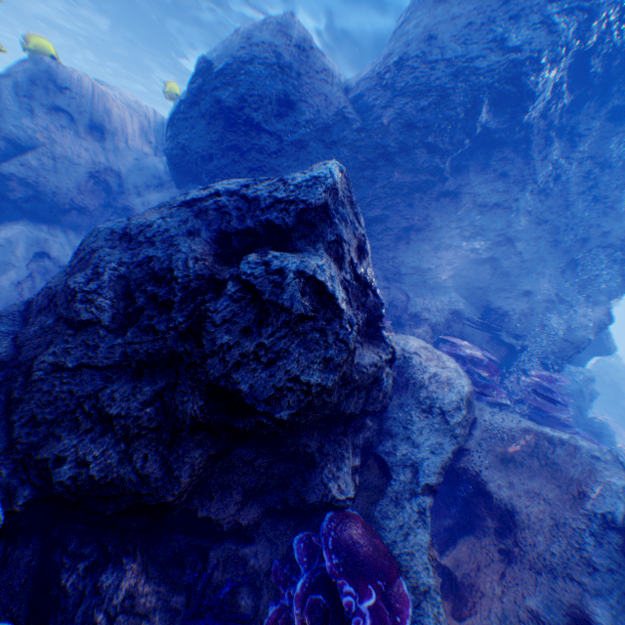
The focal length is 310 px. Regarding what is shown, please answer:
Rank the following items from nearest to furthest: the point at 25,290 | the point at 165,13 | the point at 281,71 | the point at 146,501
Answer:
the point at 146,501 → the point at 281,71 → the point at 25,290 → the point at 165,13

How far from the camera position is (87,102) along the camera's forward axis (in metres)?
7.75

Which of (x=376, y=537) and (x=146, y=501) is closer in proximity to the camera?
(x=146, y=501)

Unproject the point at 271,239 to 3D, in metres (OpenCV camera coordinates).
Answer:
(-0.34, -0.62, 2.65)

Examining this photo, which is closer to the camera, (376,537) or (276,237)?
(276,237)

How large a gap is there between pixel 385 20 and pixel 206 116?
386 inches

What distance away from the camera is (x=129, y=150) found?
8.68 meters

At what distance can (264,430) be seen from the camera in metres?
2.10

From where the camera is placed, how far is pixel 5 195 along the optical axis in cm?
710

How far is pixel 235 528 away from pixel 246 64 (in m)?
7.46

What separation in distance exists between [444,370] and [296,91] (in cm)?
610

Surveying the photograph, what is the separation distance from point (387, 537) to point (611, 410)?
65.0 ft

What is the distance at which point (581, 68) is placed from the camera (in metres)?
6.72

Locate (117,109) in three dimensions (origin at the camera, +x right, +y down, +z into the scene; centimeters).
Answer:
(-525, -546, 842)

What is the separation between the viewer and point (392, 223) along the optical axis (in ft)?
25.3

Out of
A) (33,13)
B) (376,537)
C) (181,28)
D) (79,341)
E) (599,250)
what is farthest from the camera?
(33,13)

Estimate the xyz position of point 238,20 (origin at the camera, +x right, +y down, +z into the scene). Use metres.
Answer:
(-3.45, -13.66, 14.64)

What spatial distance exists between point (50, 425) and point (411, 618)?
3.17 metres

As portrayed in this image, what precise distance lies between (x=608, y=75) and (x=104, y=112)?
12.0m

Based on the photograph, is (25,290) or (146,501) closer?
(146,501)

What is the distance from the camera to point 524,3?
20.3 ft

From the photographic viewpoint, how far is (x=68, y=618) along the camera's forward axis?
7.09ft

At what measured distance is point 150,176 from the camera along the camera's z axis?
8875 millimetres
